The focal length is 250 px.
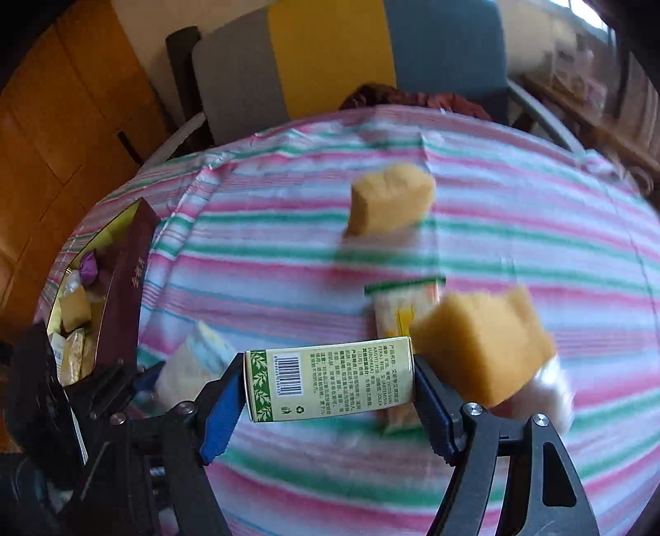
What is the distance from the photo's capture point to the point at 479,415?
6.5 cm

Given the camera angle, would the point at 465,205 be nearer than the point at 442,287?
No

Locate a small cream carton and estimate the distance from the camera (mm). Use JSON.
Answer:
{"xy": [330, 379], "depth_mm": 99}

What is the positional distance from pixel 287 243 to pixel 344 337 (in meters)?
0.110

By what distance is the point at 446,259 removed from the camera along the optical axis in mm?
201

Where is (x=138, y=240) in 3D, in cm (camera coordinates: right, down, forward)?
(-24.8, -6.2, 25.8)

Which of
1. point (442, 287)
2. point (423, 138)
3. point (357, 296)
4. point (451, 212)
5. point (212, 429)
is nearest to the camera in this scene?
point (212, 429)

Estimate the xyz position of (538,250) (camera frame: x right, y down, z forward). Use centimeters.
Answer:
(20.7, -3.7, 18.3)

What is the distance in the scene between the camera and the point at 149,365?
0.644 feet

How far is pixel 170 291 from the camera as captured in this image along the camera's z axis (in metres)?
0.235

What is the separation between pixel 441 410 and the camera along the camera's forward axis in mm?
71

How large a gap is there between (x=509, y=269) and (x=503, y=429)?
0.172m

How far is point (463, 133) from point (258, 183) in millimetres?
306

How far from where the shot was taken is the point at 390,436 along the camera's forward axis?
0.464 ft

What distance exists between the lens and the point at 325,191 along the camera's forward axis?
26.9 cm

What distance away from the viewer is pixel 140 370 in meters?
0.157

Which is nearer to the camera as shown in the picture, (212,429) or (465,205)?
(212,429)

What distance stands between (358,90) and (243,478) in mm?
690
